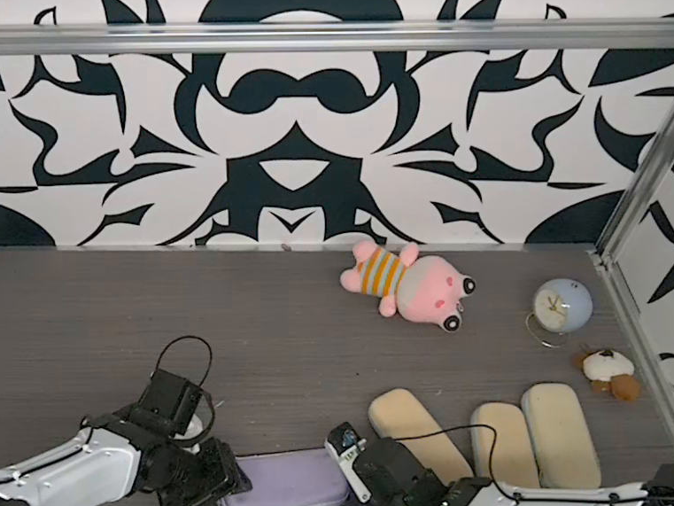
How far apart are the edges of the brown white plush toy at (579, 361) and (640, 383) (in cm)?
9.1
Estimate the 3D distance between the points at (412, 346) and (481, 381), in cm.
12.5
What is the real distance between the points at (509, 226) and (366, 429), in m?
0.516
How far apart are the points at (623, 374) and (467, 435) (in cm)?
27.6
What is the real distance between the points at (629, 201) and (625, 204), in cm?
0.8
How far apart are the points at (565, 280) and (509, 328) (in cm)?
11.5
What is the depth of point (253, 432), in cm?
100.5
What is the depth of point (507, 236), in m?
1.258
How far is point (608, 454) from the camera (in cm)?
99.3
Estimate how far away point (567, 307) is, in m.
1.045
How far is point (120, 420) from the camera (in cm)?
69.8
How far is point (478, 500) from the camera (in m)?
0.652
